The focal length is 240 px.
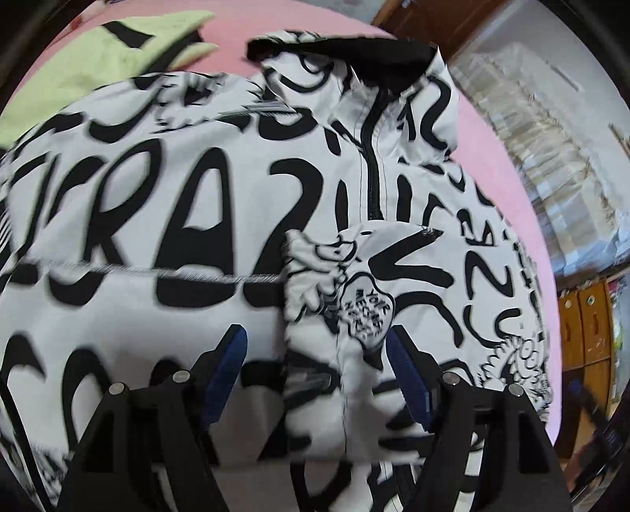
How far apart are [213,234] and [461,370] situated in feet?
0.69

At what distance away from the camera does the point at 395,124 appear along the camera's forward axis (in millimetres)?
207

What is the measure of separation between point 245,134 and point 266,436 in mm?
186

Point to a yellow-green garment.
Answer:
[98, 63]

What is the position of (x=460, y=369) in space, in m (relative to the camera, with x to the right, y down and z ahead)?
(0.122, 0.085, 0.162)

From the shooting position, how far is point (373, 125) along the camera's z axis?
0.659ft

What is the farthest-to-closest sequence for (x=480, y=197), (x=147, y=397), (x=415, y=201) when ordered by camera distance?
(x=480, y=197) → (x=415, y=201) → (x=147, y=397)

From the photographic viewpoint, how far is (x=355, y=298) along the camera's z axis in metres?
0.14

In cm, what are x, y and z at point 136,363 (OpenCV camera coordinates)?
(-8.6, 4.6, 8.7)

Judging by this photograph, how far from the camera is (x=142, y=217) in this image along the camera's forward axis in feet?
0.34

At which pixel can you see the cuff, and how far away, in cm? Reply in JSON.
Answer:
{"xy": [330, 275], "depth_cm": 13.7}

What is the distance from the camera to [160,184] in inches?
4.37

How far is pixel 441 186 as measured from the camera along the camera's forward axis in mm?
224

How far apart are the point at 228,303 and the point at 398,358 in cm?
8.6

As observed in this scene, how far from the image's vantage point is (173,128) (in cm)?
11.9

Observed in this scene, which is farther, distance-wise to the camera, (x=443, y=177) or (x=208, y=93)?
(x=443, y=177)

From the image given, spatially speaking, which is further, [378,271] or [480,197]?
[480,197]

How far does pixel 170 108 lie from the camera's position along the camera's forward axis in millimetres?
125

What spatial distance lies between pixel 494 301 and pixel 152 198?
12.34 inches
